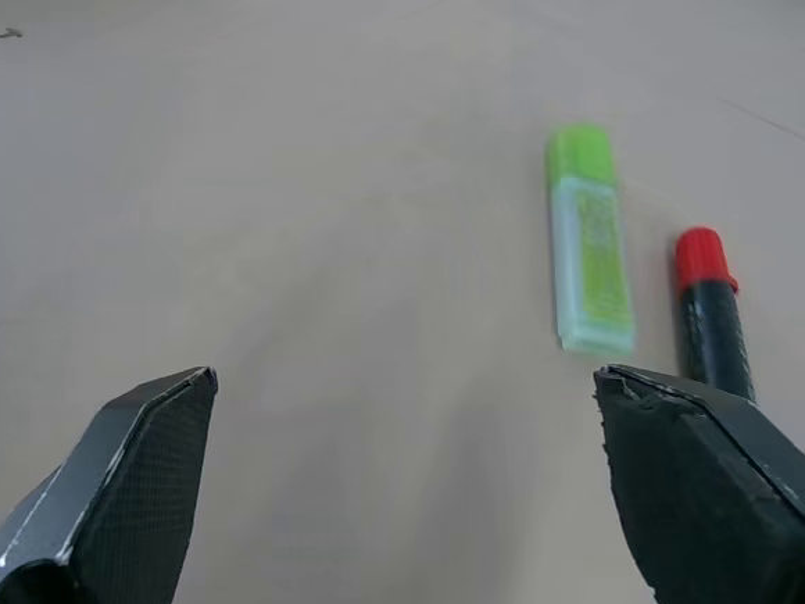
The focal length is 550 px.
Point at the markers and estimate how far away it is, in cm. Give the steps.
Position in the image: (589, 242)
Opposite edges: (551, 243), (619, 238)
Size in pixels = √((619 − 551)² + (243 − 238)²) = 68 px
Actual size ≈ 2.7 cm
Depth = focal length × actual size / size in pixels = 550 × 2.7 / 68 = 21.8 cm
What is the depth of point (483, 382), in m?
0.176
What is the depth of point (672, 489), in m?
0.073
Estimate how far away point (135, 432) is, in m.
0.069
